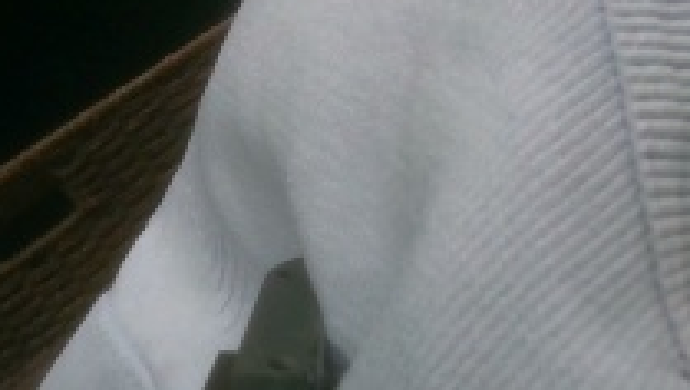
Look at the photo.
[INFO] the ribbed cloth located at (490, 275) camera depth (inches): 2.5
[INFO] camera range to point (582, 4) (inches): 2.6
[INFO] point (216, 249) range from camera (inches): 5.7
